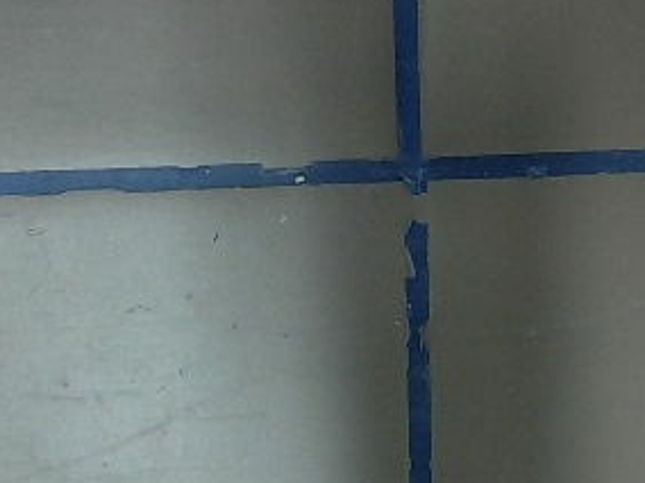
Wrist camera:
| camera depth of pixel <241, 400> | 45.9 cm. |
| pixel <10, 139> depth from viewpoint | 43.6 cm. |
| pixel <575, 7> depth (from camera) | 43.6 cm. |
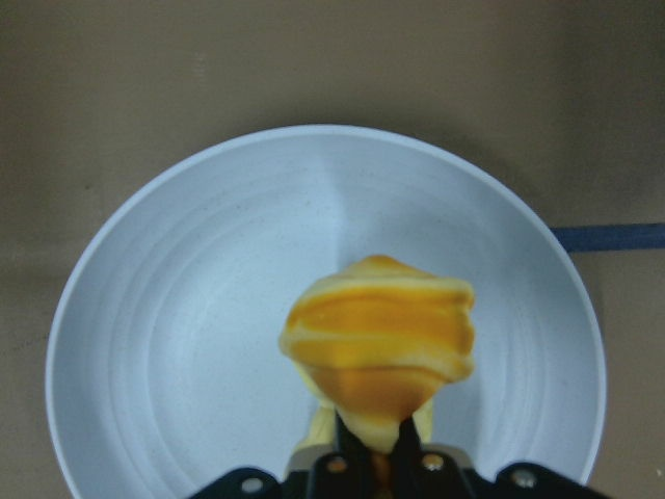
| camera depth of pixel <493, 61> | 17.8 cm. |
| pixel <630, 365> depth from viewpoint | 19.8 cm. |
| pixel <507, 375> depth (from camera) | 19.4 cm. |
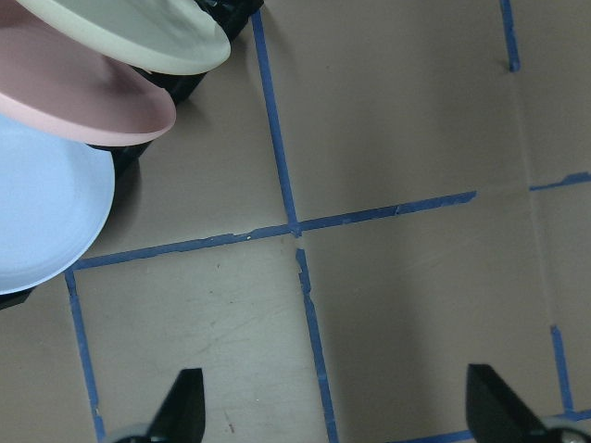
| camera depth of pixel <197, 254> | 44.4 cm. |
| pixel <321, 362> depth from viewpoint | 44.3 cm. |
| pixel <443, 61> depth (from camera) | 42.8 cm. |
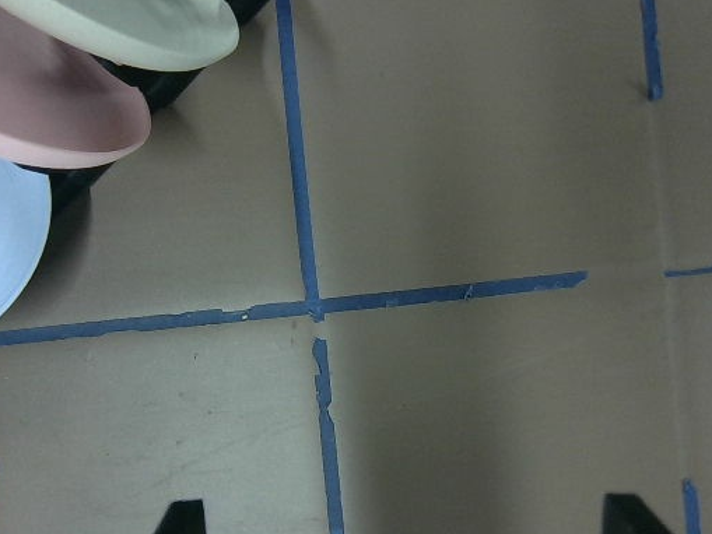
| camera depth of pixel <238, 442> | 44.2 cm. |
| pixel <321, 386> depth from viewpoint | 44.3 cm. |
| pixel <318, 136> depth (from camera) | 44.5 cm. |
